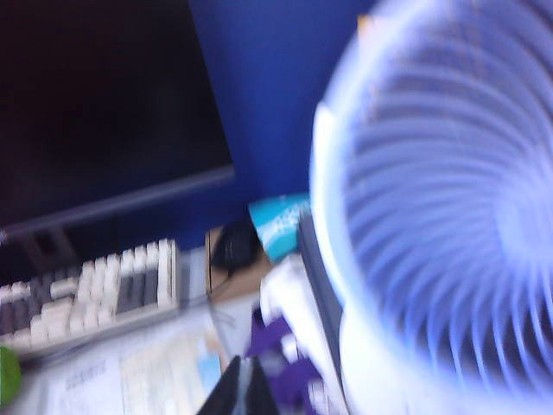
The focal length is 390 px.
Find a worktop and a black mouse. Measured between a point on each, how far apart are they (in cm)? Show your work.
Worktop: pixel (195, 282), depth ≈ 60.1 cm
Black mouse: pixel (232, 246), depth ≈ 60.1 cm
Offset across the image ≈ 7.7 cm
Depth offset = 60.1 - 60.1 = 0.0 cm
Straight-line distance = √(offset across the image² + depth offset²) = √(7.7² + 0.0²) = 7.7 cm
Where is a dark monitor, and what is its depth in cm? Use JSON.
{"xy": [96, 96], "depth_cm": 42.7}
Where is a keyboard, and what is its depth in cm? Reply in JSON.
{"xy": [96, 295], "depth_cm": 58.5}
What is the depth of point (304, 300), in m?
0.456
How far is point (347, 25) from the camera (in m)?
0.551
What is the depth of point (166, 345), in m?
0.521
